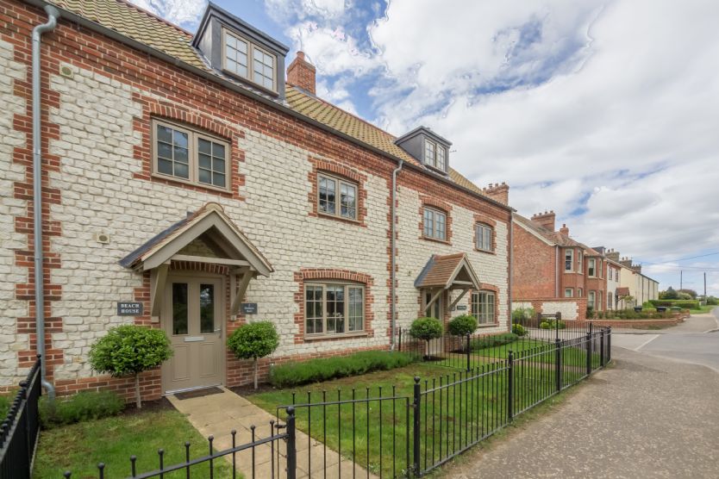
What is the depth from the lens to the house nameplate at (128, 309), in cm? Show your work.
Edge pixels: (116, 308), (143, 308)
Real span across the line of sight ≈ 41.3 cm
Span in pixels = 143 - 116 = 27 px
Focal length ≈ 280 px
Distance from the camera = focal length * real span / span in pixels = 280 * 41.3 / 27 = 428.3 cm
